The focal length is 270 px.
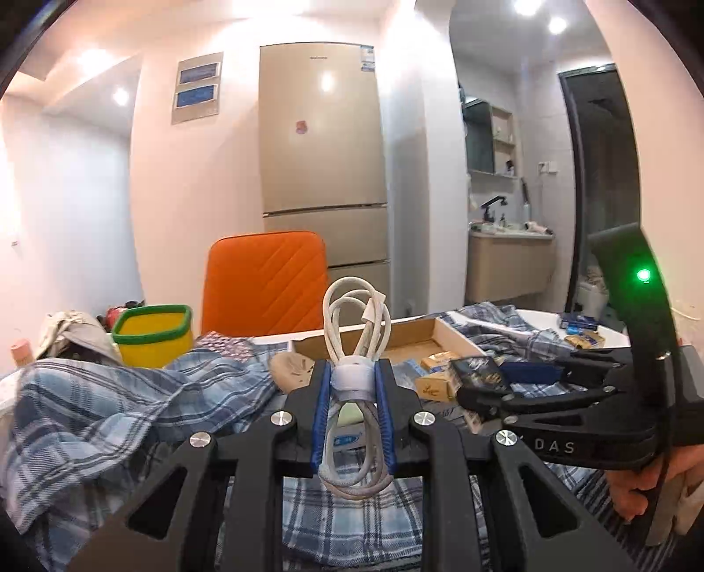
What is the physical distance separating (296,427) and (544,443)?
0.106 meters

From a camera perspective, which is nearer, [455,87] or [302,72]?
[302,72]

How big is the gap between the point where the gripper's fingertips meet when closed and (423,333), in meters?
0.326

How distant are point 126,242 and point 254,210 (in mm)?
2321

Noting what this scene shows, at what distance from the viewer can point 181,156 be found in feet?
3.992

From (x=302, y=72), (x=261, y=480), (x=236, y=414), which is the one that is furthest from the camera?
(x=302, y=72)

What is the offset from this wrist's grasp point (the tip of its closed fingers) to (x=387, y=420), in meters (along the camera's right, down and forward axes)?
(0.012, 0.006, -0.049)

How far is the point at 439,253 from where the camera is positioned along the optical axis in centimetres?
132.3

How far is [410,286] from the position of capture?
1.589m

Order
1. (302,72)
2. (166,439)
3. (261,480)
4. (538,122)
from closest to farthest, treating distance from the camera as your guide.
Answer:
(261,480) < (166,439) < (302,72) < (538,122)

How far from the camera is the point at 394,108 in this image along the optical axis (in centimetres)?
136.8

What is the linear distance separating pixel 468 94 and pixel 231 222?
1.948 metres

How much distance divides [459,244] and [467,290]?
34.6cm

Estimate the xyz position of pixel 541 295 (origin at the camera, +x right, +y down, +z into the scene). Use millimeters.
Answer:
(1530, -17, 1803)

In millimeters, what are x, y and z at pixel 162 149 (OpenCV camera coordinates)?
(-1159, -900, 1159)

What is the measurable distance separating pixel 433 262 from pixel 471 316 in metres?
0.840

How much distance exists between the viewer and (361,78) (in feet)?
2.960

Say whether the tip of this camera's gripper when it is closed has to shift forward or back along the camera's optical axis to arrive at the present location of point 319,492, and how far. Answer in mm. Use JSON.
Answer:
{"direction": "forward", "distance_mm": 58}

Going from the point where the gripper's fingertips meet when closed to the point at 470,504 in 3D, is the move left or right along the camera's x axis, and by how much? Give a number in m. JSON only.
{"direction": "right", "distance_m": 0.027}

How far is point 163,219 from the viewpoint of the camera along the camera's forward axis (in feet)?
4.269

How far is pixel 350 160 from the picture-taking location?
1013mm

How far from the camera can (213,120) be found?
1198mm

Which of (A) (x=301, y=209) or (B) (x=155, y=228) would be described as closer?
(A) (x=301, y=209)

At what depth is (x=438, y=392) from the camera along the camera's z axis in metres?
0.242

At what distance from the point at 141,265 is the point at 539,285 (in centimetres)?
269.4

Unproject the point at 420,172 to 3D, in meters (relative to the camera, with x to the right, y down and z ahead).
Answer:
(0.352, -0.645, 1.263)

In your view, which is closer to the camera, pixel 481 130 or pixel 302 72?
pixel 302 72
